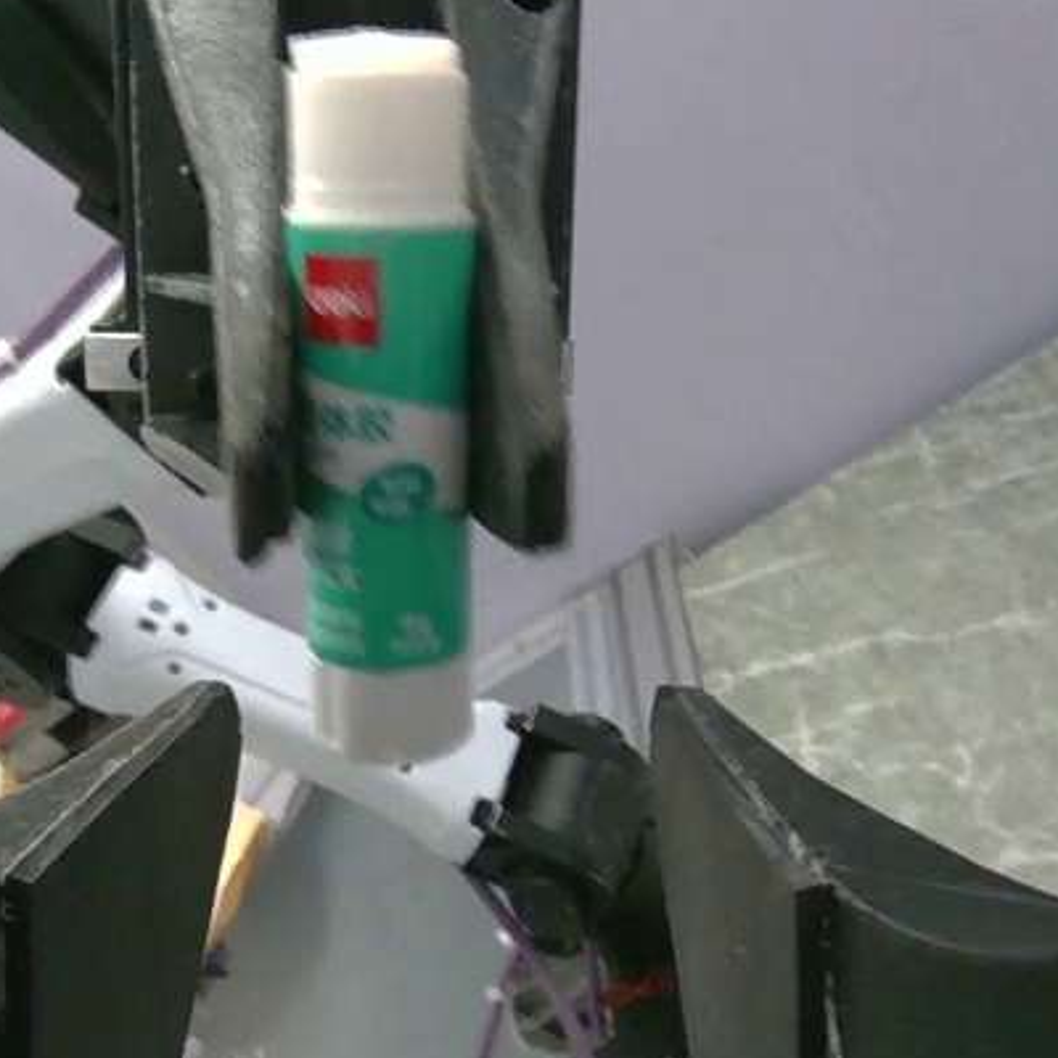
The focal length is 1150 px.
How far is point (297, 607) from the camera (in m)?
0.850
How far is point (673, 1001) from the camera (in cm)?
55.5
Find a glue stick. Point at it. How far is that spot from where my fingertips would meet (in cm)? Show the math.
Where the fingertips would meet: pixel (446, 708), depth ~ 14.9 cm
Glue stick: pixel (382, 244), depth ~ 11.2 cm
Forward = object depth - fingertip depth = 11.2 - 14.9 = -3.7 cm
Right of the fingertips ~ -0.5 cm
Down from the fingertips ~ -5.0 cm
Distance = sqrt(forward**2 + right**2 + down**2) = sqrt((-3.7)**2 + (-0.5)**2 + (-5.0)**2) = 6.2 cm
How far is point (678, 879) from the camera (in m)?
0.125
